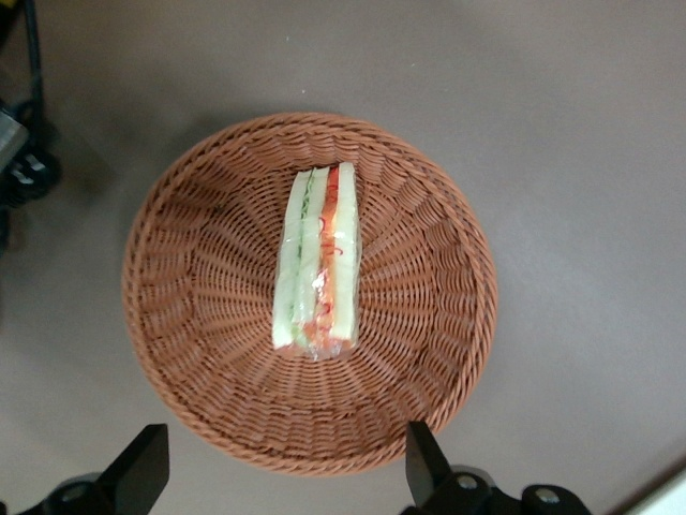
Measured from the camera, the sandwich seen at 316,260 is 255 mm away.
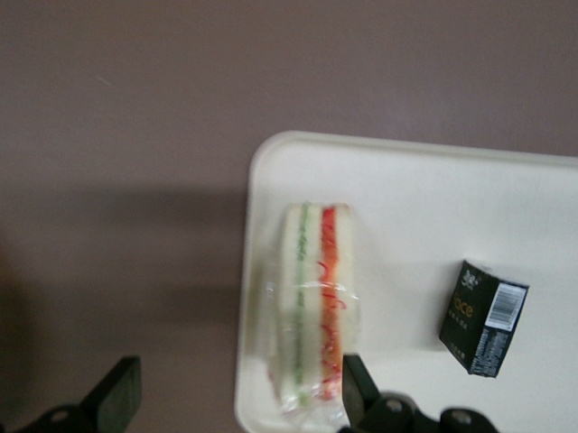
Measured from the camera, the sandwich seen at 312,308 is 216 mm away.
